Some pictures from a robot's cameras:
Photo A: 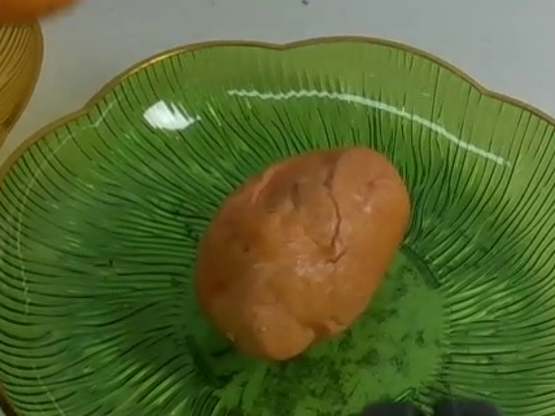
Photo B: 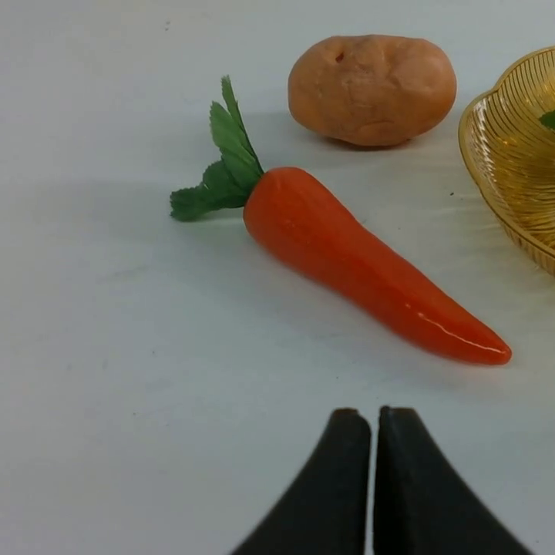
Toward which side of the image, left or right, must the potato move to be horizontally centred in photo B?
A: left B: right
A
